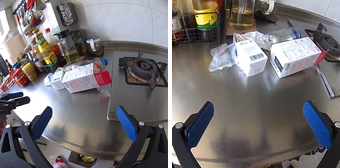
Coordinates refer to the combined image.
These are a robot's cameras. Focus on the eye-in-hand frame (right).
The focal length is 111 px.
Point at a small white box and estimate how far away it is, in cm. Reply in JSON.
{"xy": [251, 57], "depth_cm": 21.8}
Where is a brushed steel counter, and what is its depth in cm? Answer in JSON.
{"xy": [241, 95], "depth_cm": 21.3}
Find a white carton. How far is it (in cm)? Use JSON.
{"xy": [294, 56], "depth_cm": 21.8}
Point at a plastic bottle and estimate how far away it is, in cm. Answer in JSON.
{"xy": [284, 34], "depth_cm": 26.6}
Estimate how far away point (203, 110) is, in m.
0.086
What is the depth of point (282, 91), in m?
0.236
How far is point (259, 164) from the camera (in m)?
0.135
